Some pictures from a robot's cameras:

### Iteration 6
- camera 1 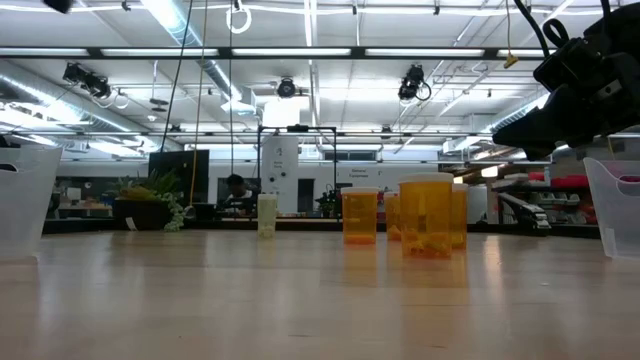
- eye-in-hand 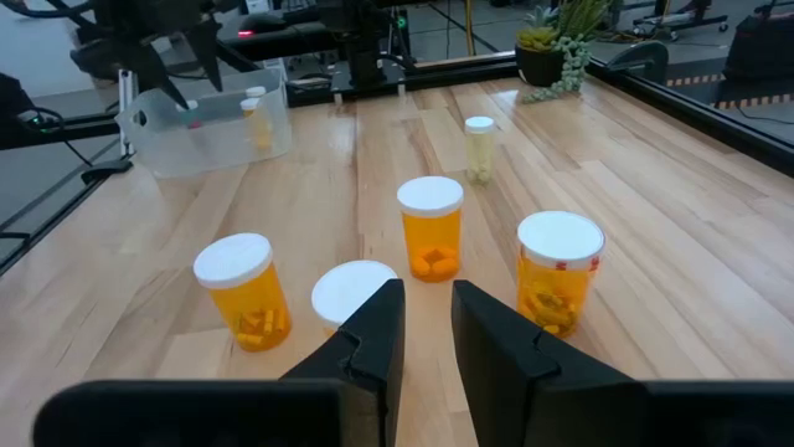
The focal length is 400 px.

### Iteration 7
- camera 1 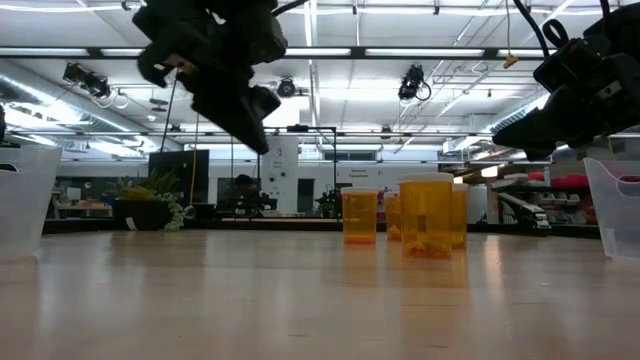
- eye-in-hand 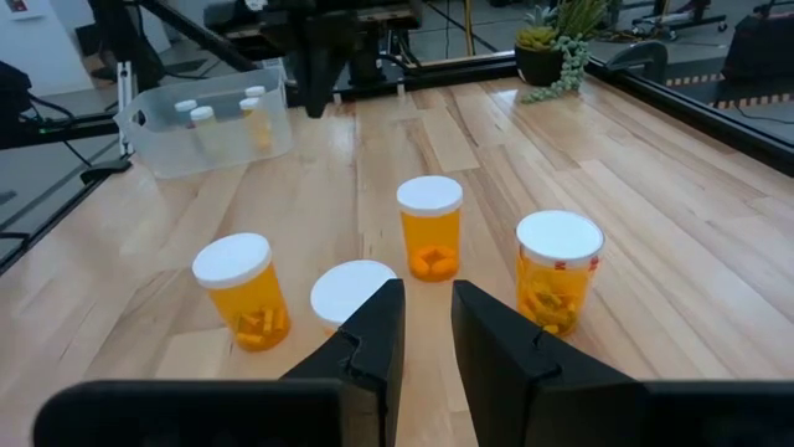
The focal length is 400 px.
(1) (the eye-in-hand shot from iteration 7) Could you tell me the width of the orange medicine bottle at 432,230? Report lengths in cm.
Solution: 3.9 cm
